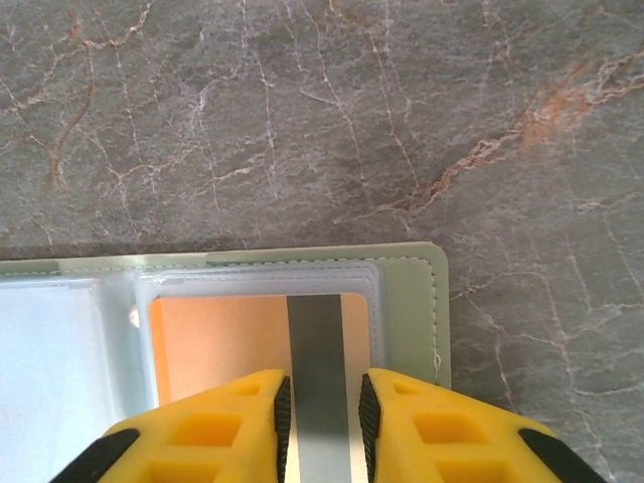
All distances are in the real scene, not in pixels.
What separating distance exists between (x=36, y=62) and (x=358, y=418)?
0.402 feet

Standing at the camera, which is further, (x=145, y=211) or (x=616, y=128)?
(x=145, y=211)

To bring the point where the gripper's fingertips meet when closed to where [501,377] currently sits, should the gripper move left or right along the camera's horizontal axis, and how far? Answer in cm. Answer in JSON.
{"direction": "right", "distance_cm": 4.2}

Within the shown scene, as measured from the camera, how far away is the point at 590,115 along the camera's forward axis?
8.2 centimetres

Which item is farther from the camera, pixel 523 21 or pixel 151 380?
pixel 151 380

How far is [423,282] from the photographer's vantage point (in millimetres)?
91

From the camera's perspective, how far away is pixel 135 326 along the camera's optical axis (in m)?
0.10

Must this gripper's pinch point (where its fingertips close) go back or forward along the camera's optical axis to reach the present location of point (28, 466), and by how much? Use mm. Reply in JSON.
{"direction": "forward", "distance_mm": 22}

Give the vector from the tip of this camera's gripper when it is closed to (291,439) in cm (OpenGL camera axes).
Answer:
(-0.9, -1.5, -0.5)

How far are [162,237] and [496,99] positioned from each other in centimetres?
8.8

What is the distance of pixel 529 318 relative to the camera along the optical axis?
9.0 cm

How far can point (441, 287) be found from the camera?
9.2 cm

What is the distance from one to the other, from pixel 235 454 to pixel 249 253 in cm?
5.1

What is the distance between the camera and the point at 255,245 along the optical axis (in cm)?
9.9

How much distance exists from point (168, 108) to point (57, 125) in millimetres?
33

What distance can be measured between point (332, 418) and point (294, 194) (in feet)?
0.18

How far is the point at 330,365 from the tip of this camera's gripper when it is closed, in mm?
5

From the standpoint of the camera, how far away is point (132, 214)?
0.340ft

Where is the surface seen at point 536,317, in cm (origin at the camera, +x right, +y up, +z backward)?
(4.9, -1.8, -9.0)

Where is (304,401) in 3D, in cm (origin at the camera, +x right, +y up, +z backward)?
(-0.5, -4.0, -9.6)

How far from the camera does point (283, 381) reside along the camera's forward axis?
0.09m

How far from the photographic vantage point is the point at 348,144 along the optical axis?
0.301ft

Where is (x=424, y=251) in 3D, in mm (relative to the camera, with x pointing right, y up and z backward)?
(23, -3, -91)
